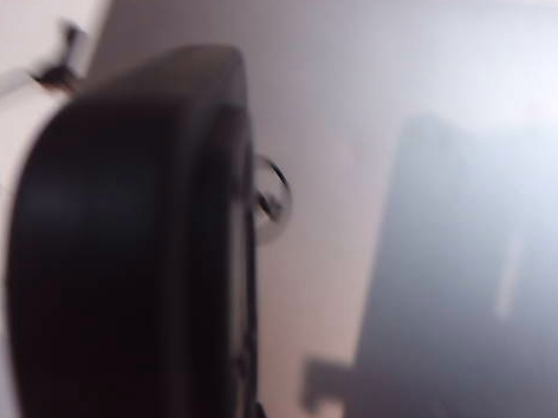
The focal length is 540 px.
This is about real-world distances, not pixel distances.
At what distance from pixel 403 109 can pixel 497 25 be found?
1.91 inches

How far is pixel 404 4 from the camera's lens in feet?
0.800

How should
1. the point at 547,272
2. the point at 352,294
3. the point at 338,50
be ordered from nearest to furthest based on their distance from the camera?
1. the point at 547,272
2. the point at 352,294
3. the point at 338,50

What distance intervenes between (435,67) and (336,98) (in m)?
0.046

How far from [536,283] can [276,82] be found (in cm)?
15.2

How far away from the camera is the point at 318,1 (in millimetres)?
267

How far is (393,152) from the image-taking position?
236 mm

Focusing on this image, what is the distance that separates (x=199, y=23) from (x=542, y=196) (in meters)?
0.202

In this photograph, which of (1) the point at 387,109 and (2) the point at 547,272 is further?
(1) the point at 387,109

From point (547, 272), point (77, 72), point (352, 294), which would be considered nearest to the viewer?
point (547, 272)

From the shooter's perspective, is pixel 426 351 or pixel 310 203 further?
pixel 310 203

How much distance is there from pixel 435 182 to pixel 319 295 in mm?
71

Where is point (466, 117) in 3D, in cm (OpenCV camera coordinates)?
(7.7, -3.8, 22.3)

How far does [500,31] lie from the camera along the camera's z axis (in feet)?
0.726

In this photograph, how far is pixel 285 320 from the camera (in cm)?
24.9

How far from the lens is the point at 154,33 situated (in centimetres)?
32.2

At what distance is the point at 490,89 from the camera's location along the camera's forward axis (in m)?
0.220

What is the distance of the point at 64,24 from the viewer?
40.1cm

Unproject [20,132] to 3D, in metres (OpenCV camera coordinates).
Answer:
(-0.195, -0.058, 0.408)

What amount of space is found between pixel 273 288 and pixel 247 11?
0.485ft

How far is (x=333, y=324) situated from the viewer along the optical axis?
0.778 ft

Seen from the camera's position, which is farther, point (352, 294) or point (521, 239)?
point (352, 294)

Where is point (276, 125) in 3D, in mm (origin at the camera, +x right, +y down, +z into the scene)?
(-1, -42, 269)
